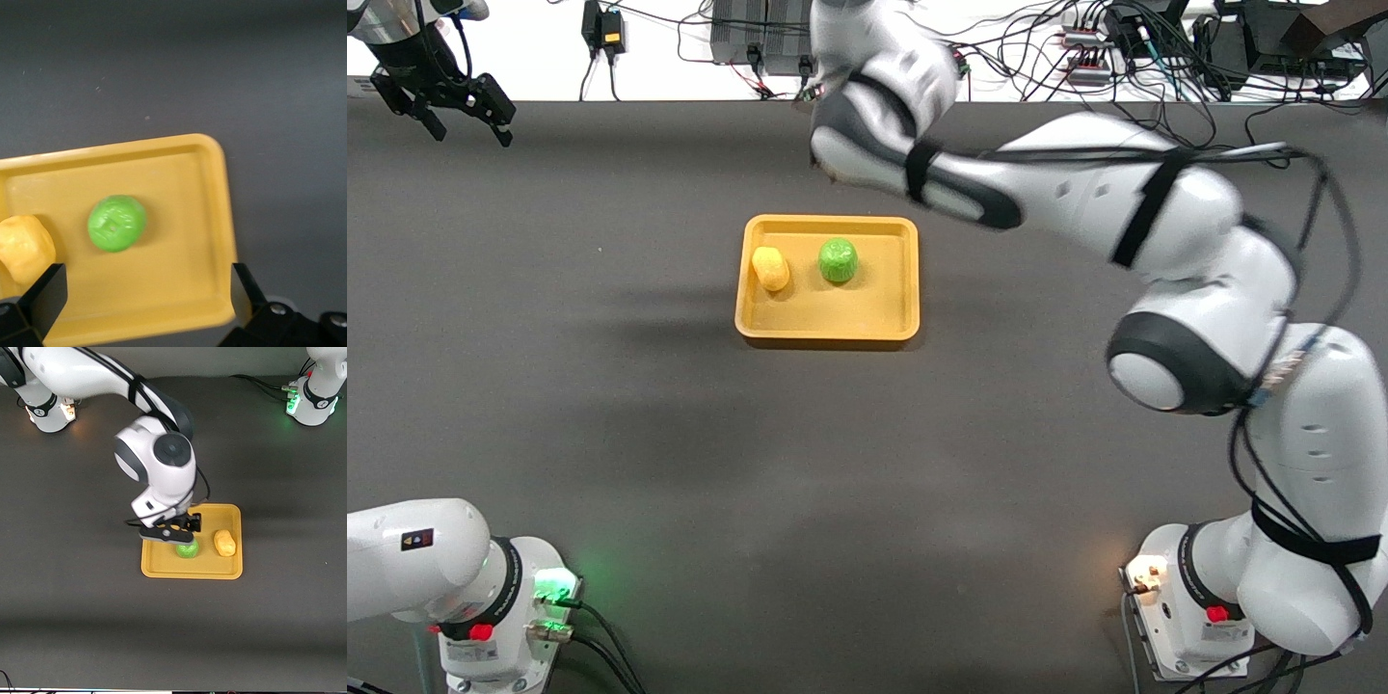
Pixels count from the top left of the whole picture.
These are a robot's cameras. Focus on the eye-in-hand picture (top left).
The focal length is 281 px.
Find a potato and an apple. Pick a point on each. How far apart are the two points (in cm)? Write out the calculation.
Potato: pixel (23, 249), depth ≈ 34.4 cm
Apple: pixel (117, 223), depth ≈ 33.4 cm
Gap in the image plane ≈ 12.3 cm
Depth gap = 34.4 − 33.4 = 1.0 cm
Distance = √(gap in the image plane² + depth gap²) = √(12.3² + 1.0²) = 12.3 cm
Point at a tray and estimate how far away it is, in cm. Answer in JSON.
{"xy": [202, 217], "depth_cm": 39.9}
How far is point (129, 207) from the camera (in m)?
0.344
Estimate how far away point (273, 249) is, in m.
0.407
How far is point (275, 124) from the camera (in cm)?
40.1
